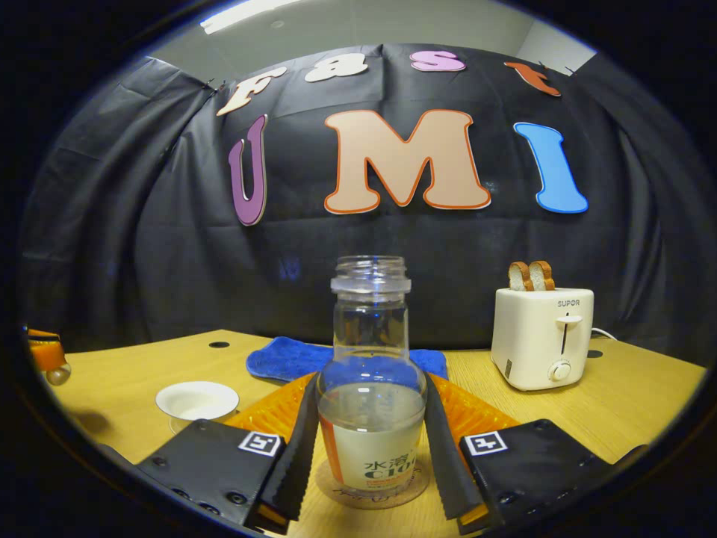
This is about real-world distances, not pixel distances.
How far are pixel (534, 322) and pixel (352, 117) from each other?
=> Approximately 63.7 cm.
Nearer to camera: pixel (322, 309), or pixel (534, 322)?
=> The closer one is pixel (534, 322).
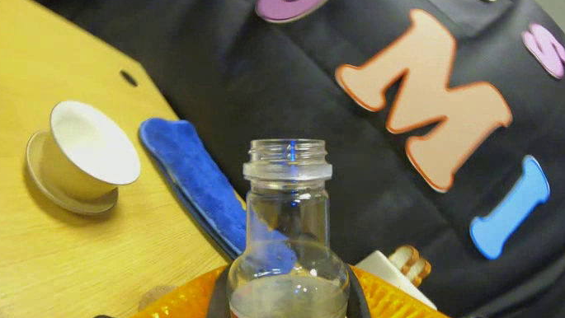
How far are pixel (162, 8) and pixel (329, 268) from each other?
=> Approximately 71.0 cm.
Nearer to camera: pixel (329, 268), or pixel (327, 27)?
=> The closer one is pixel (329, 268).
